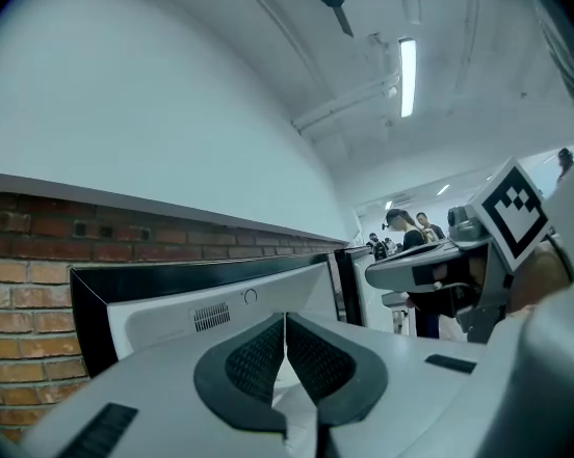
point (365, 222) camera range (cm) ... 419.4
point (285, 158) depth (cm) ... 118.3
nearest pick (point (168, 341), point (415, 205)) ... point (168, 341)
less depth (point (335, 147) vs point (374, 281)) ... point (374, 281)
